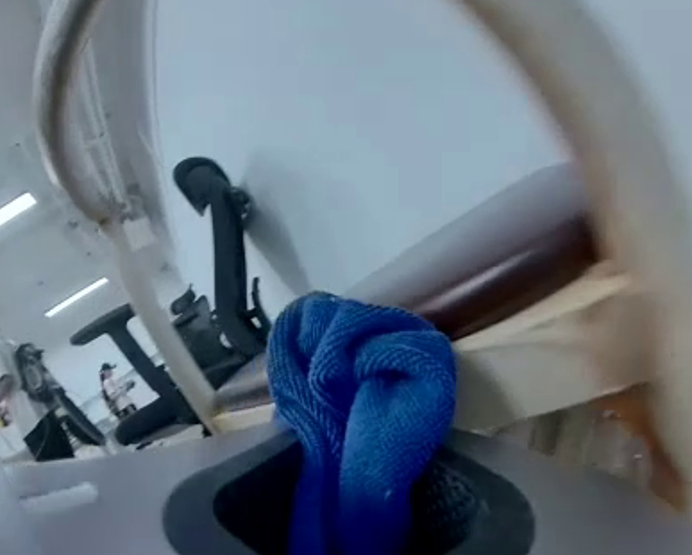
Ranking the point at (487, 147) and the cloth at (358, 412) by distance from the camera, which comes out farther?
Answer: point at (487, 147)
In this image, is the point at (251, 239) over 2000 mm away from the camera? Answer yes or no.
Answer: No
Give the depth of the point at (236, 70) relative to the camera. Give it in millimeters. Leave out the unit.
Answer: 732
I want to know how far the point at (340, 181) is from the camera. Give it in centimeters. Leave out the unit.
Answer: 65
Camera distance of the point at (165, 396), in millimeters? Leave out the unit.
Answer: 645
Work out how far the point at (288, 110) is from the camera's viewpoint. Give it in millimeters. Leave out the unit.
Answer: 658
